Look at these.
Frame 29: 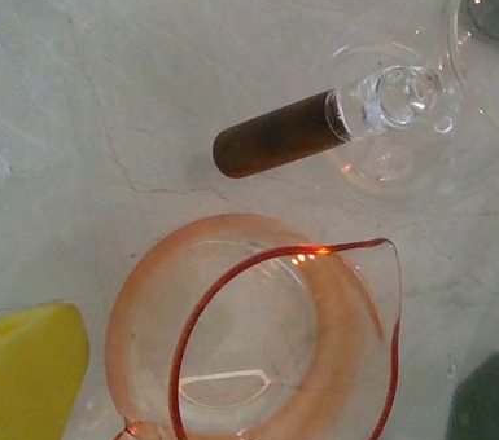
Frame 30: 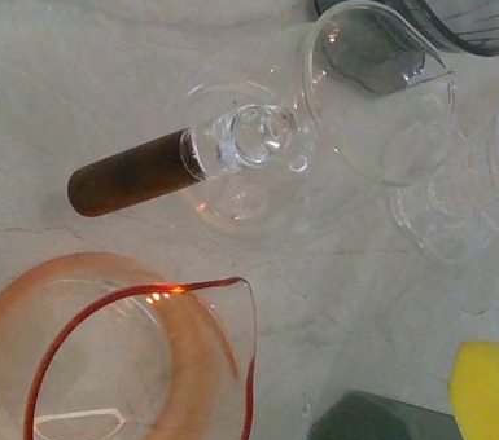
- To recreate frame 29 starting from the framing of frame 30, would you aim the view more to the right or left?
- left
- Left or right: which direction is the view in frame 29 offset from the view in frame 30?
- left
